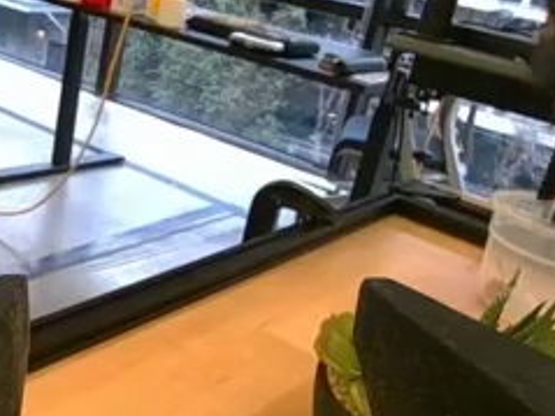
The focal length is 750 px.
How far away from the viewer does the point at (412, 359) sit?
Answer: 0.09 m
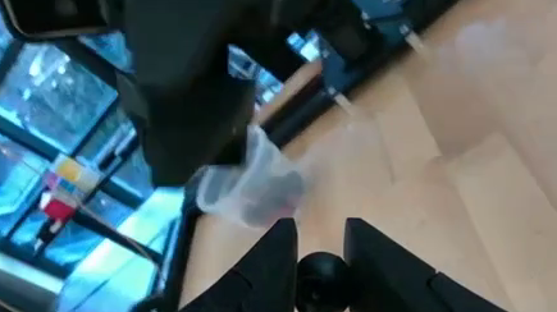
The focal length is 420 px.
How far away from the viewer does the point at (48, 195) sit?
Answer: 2.16 m
